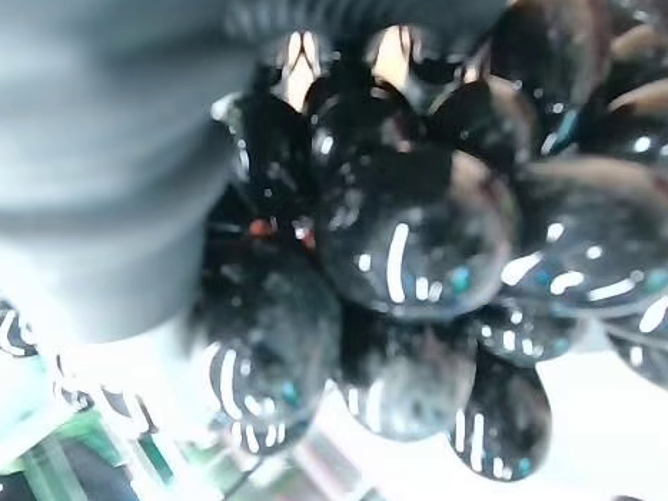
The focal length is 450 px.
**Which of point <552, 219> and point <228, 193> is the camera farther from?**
Point <228, 193> lies farther out.

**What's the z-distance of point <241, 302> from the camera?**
That's 6.5 cm.

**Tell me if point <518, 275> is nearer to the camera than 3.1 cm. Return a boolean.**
false

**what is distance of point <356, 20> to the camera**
About 6.9 cm from the camera.

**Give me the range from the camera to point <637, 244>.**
Maybe 6.4 cm.

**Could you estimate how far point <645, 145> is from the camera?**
Roughly 7.7 cm from the viewpoint.

